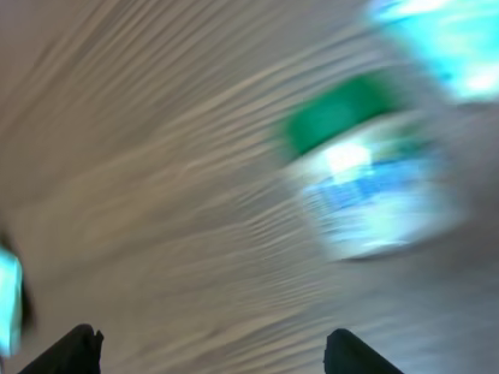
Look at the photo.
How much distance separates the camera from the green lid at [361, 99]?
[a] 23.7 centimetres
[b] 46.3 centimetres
a
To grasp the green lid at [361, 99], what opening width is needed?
2.7 centimetres
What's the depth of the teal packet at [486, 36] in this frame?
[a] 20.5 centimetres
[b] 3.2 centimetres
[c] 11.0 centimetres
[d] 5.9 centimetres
a
